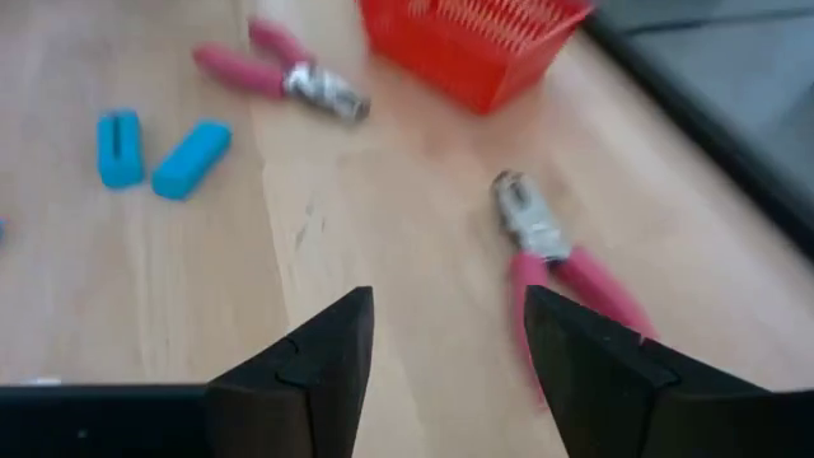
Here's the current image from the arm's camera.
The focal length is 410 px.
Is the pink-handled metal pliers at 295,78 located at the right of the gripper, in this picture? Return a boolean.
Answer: false
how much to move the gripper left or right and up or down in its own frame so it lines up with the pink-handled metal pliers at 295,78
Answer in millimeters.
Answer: 91 millimeters left, then 56 millimeters up
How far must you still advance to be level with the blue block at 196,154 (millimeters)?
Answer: about 153 millimeters
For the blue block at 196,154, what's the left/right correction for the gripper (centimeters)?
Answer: 14.0 centimeters left
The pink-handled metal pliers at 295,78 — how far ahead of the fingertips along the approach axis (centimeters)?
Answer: about 21.3 centimeters
